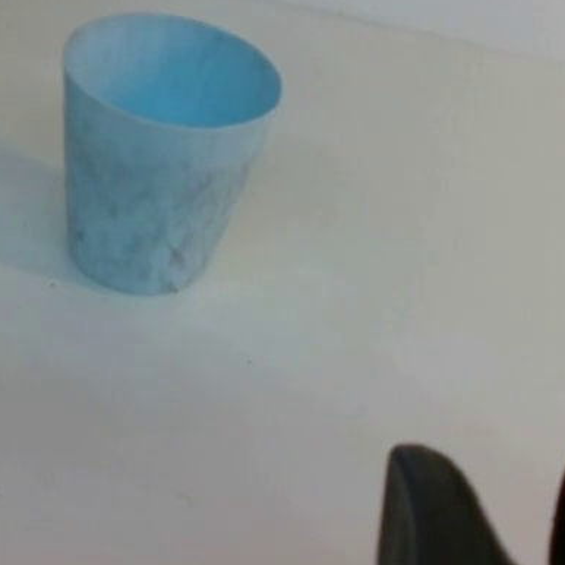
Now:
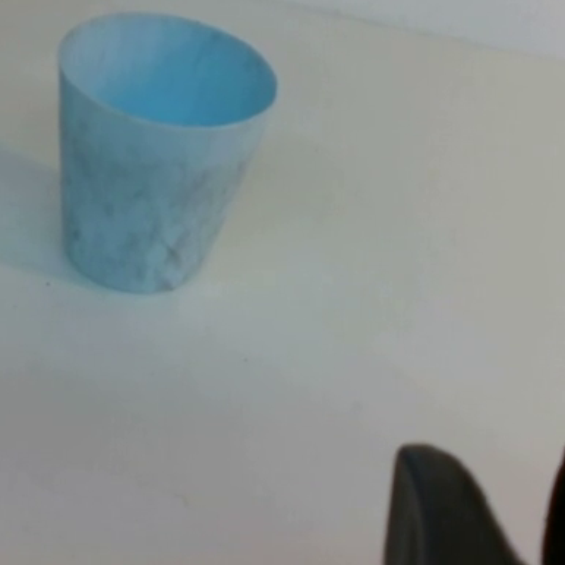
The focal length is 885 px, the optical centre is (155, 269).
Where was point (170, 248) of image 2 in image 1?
[174, 249]
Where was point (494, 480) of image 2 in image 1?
[498, 484]
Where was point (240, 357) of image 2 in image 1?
[244, 359]
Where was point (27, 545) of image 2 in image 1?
[29, 546]
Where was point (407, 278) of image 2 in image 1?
[412, 281]
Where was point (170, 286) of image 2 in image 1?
[174, 287]
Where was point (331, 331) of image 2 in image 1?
[335, 333]
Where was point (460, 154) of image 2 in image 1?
[465, 156]
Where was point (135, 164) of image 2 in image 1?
[140, 165]
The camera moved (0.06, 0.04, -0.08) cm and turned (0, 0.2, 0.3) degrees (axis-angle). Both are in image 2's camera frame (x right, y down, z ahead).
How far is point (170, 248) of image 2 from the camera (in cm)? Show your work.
Same point in image 1: (174, 249)
Lens distortion: small
With the camera's turn undone = (174, 249) rotated by (0, -0.2, -0.3) degrees = (171, 249)
Shift in x = 171 - 170 = 1 px, too small to triangulate
Depth ≈ 34.2 cm
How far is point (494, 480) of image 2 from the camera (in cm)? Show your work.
Same point in image 1: (498, 484)
Lens distortion: small
With the camera's turn undone = (498, 484) rotated by (0, -0.2, -0.3) degrees = (496, 482)
Shift in x = 496 - 494 = 2 px, too small to triangulate
Depth ≈ 31.9 cm
